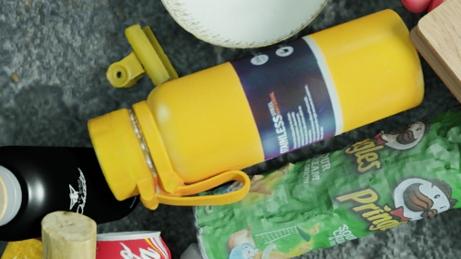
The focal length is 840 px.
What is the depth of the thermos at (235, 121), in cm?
59.7
